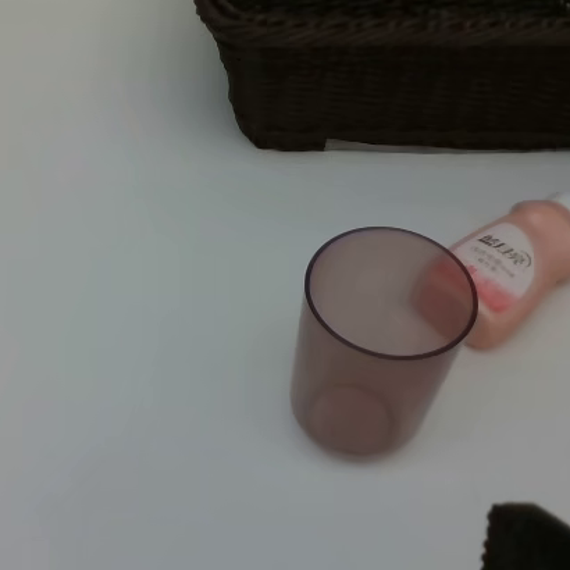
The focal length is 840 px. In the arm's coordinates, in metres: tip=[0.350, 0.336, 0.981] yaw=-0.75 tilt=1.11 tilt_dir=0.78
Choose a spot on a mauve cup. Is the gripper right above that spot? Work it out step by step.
Mauve cup: at (383, 339)
Going straight down, the gripper lands: below the picture
Offset right in the picture ≈ 0.091 m
Offset up in the picture ≈ 0.187 m
Picture right, in the arm's axes = (cos(yaw), sin(yaw)) = (cos(-0.75), sin(-0.75)) = (0.732, -0.682)
Picture up, in the arm's axes = (-sin(yaw), cos(yaw)) = (0.682, 0.732)
Move = offset right · picture right + offset up · picture up = 0.091 · (0.732, -0.682) + 0.187 · (0.682, 0.732) = (0.194, 0.075) m
Target = tip + move = (0.350, 0.336) + (0.194, 0.075) = (0.544, 0.411) m
Length of the move = √(0.194² + 0.075²) = 0.208 m
Lined up (within 0.02 m)? 0.208 ≥ 0.02, so no
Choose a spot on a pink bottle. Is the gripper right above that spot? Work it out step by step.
Pink bottle: at (516, 267)
Going straight down, the gripper lands: below the picture
Offset right in the picture ≈ 0.166 m
Offset up in the picture ≈ 0.239 m
Picture right, in the arm's axes = (cos(yaw), sin(yaw)) = (cos(-0.75), sin(-0.75)) = (0.732, -0.682)
Picture up, in the arm's axes = (-sin(yaw), cos(yaw)) = (0.682, 0.732)
Move = offset right · picture right + offset up · picture up = 0.166 · (0.732, -0.682) + 0.239 · (0.682, 0.732) = (0.285, 0.062) m
Target = tip + move = (0.350, 0.336) + (0.285, 0.062) = (0.635, 0.398) m
Length of the move = √(0.285² + 0.062²) = 0.292 m
Lined up (within 0.02 m)? 0.292 ≥ 0.02, so no
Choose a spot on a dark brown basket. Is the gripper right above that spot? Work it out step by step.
Dark brown basket: at (423, 89)
Going straight down, the gripper lands: below the picture
Offset right in the picture ≈ 0.133 m
Offset up in the picture ≈ 0.355 m
Picture right, in the arm's axes = (cos(yaw), sin(yaw)) = (cos(-0.75), sin(-0.75)) = (0.732, -0.682)
Picture up, in the arm's axes = (-sin(yaw), cos(yaw)) = (0.682, 0.732)
Move = offset right · picture right + offset up · picture up = 0.133 · (0.732, -0.682) + 0.355 · (0.682, 0.732) = (0.339, 0.169) m
Target = tip + move = (0.350, 0.336) + (0.339, 0.169) = (0.689, 0.505) m
Length of the move = √(0.339² + 0.169²) = 0.379 m
Lined up (within 0.02 m)? 0.379 ≥ 0.02, so no
